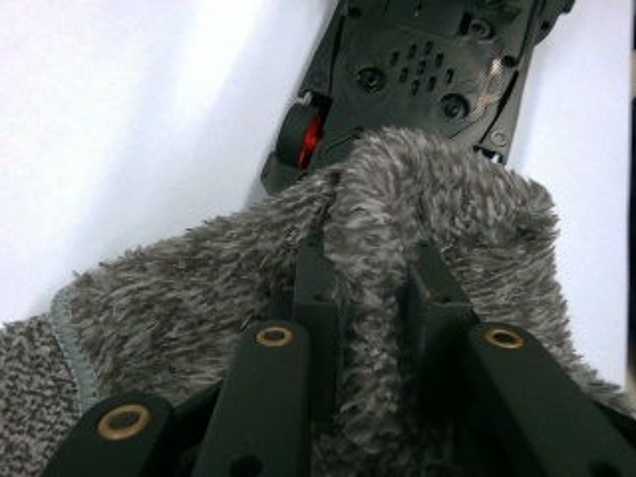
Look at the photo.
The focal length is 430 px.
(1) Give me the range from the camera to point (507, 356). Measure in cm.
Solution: Roughly 6 cm
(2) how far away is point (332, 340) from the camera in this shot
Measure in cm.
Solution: Roughly 7 cm
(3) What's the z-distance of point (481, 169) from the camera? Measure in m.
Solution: Roughly 0.09 m
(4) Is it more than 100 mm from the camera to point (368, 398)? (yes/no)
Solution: No
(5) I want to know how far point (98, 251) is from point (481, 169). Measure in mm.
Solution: Roughly 123 mm
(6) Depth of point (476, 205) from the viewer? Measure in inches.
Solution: Roughly 4 in
